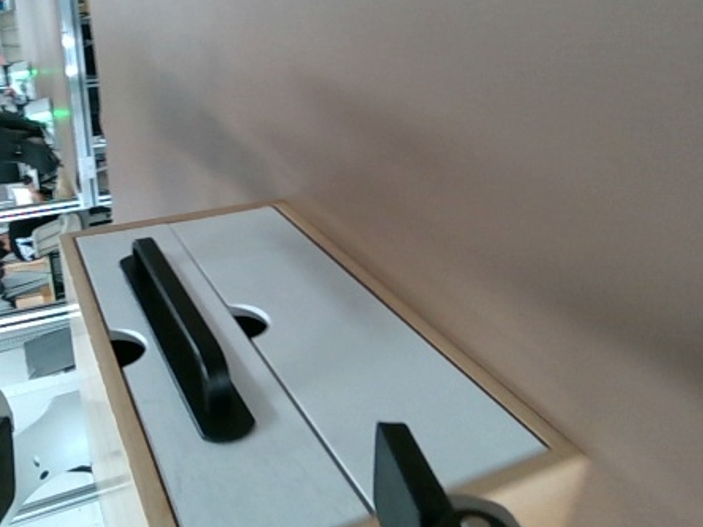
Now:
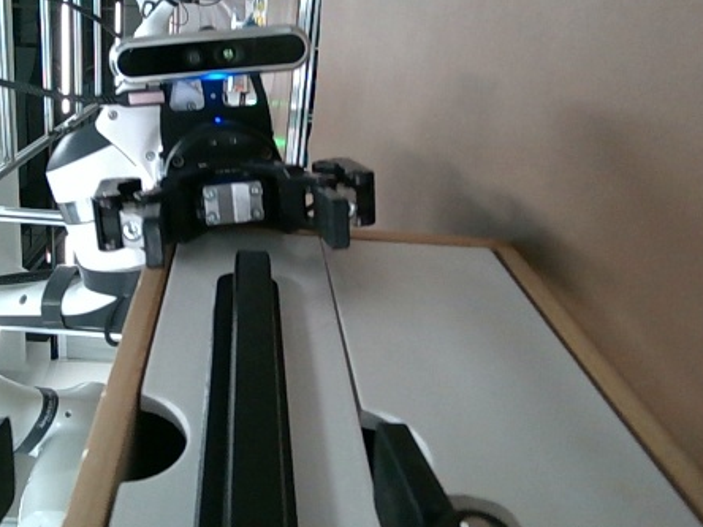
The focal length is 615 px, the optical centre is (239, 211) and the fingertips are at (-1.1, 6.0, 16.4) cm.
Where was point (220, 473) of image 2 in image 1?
[186, 345]
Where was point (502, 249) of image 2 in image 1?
[278, 205]
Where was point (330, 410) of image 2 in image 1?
[213, 311]
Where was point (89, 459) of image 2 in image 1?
[102, 365]
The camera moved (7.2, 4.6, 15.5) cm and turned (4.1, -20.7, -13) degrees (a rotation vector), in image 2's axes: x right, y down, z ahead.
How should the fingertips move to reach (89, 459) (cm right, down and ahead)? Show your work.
In image 1: (102, 365)
Lens distortion: small
Without the rotation = (102, 365) rotated by (-4.1, 20.7, 13) degrees = (289, 399)
Disparity in x = 289 - 89 = 200 px
Pixels from centre = 289 - 239 = 50 px
Depth = (focal length * move right - pixels from centre * move ahead) / disparity = (615 * 7.2 - 50 * 15.5) / 200 = (4428 - 775) / 200 = 3653 / 200 = 18.3 cm
Right of the camera = (x - centre x) * depth / focal length = (89 - 239) * 18.3 / 615 = -4.5 cm
Down from the camera = (y - centre y) * depth / focal length = (459 - 211) * 18.3 / 615 = 7.4 cm
Offset = (right, down, depth) - fingertips = (-4.5, 7.4, 18.3) - (-1.1, 6.0, 16.4) = (-3.4, 1.4, 1.9) cm
Would the fingertips close on that exact spot? no
